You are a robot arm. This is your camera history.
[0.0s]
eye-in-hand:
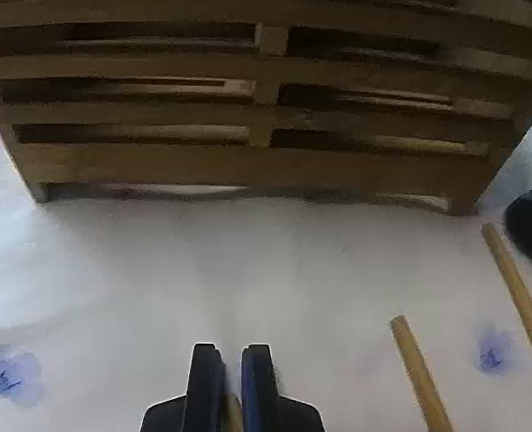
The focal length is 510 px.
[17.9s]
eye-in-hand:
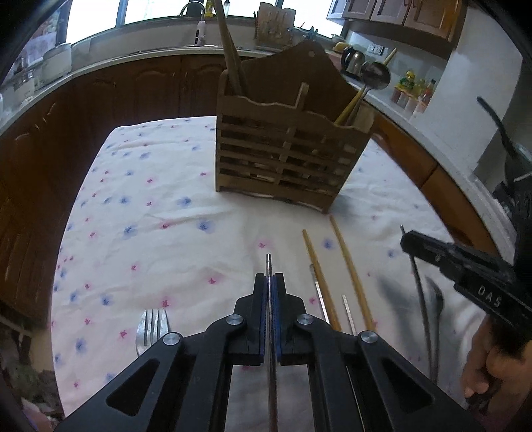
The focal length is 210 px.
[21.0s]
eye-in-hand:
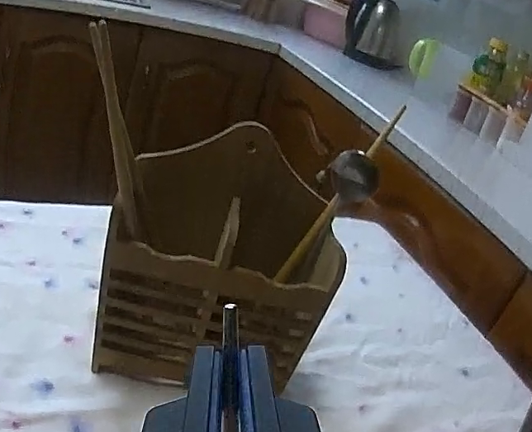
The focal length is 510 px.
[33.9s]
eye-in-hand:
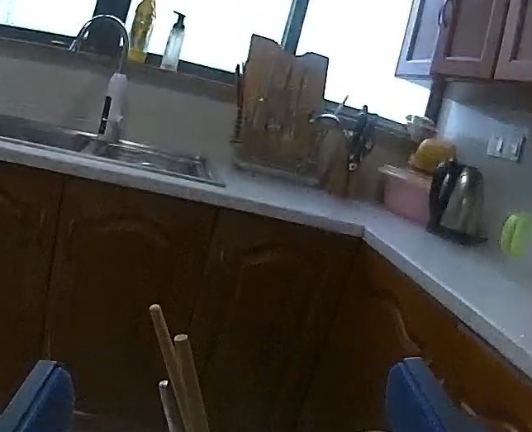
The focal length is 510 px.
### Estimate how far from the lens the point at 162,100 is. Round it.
The depth is 1.48 metres.

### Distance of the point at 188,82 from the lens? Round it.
About 1.48 metres.

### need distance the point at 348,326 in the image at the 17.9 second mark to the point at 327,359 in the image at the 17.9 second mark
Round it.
My estimate is 0.14 metres.

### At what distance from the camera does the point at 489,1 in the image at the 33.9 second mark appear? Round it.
About 1.22 metres.

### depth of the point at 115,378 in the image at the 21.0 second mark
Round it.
About 0.35 metres.

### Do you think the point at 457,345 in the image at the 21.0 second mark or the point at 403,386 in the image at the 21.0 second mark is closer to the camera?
I'd say the point at 403,386 in the image at the 21.0 second mark.

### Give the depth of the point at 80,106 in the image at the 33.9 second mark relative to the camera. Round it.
It's 1.41 metres away.

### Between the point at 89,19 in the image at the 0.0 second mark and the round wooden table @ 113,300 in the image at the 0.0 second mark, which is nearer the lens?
the point at 89,19 in the image at the 0.0 second mark

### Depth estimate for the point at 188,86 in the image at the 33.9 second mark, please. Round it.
Its depth is about 1.49 metres.

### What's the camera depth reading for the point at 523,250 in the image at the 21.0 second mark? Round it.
0.55 metres or so.

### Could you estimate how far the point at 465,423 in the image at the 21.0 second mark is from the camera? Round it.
I'd say 0.39 metres.

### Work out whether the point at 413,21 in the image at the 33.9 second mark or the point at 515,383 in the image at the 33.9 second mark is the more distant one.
It's the point at 413,21 in the image at the 33.9 second mark.

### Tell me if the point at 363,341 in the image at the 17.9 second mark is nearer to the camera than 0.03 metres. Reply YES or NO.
NO

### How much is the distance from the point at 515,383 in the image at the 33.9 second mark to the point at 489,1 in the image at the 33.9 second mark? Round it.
About 1.03 metres.

